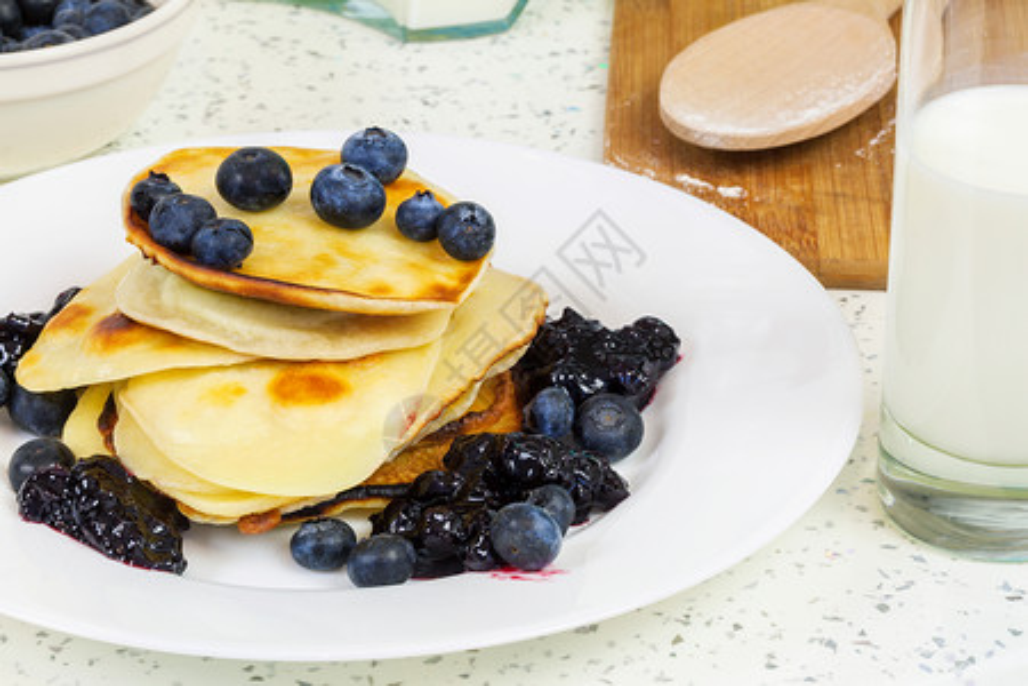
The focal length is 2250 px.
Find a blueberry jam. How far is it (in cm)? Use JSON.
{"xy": [485, 490], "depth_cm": 52.0}
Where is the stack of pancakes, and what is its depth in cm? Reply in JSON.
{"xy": [284, 355], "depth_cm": 52.7}
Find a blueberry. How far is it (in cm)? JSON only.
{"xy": [348, 197], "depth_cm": 54.0}
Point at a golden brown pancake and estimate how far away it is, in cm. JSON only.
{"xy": [316, 243], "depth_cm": 54.0}
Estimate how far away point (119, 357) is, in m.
0.54
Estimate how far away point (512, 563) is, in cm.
49.6
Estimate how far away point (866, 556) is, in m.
0.53
